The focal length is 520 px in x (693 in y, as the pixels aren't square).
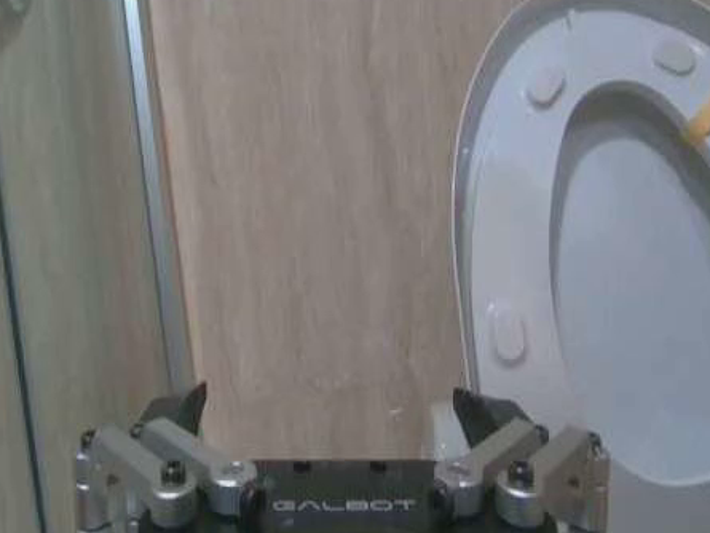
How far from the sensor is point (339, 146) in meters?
0.842

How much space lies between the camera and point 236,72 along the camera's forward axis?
84.4 centimetres

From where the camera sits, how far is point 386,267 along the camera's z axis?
0.842 metres

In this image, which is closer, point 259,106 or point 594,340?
point 594,340

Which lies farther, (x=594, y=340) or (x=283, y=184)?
(x=283, y=184)

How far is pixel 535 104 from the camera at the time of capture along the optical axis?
56.6 centimetres

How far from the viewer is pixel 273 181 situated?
2.773 feet

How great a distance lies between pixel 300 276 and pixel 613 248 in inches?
17.87

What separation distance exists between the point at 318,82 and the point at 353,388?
378 mm

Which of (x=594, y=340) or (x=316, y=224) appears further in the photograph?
(x=316, y=224)

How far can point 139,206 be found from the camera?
2.639ft

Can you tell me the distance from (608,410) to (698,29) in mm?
322

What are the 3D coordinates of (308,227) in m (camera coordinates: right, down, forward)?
(-0.079, -0.047, 0.844)

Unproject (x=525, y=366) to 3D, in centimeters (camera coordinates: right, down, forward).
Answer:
(15.9, 7.1, 50.7)

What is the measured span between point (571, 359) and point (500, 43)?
27.0 centimetres

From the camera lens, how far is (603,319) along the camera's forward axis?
1.873 ft

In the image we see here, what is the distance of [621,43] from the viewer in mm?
578
